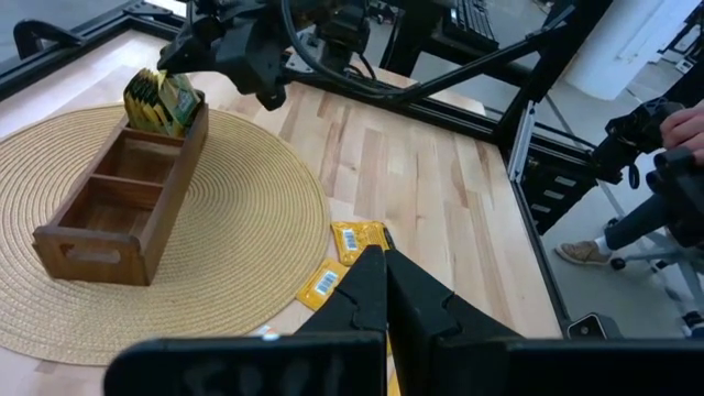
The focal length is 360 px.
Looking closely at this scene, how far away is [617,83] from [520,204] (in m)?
4.244

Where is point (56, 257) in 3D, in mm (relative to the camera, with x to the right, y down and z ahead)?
(-240, 45, 283)

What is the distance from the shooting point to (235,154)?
0.476 meters

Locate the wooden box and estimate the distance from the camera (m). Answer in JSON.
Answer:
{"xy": [122, 204], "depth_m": 0.354}

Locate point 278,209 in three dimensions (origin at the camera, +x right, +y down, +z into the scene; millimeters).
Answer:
(-92, 10, 432)

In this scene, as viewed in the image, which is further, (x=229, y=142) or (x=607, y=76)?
(x=607, y=76)

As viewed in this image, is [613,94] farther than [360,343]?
Yes

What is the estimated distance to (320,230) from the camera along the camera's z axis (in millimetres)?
429

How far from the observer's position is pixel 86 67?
0.515 m

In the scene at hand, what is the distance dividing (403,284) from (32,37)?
67.4cm

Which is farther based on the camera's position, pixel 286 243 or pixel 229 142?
pixel 229 142

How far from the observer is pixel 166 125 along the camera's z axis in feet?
1.282

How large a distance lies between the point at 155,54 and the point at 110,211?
365 mm

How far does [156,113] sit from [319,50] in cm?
35.9

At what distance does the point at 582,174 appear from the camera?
2.411ft

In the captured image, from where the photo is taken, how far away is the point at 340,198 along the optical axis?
47.9 cm

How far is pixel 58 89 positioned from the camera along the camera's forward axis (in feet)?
1.535

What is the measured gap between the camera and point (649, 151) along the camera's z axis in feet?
2.286
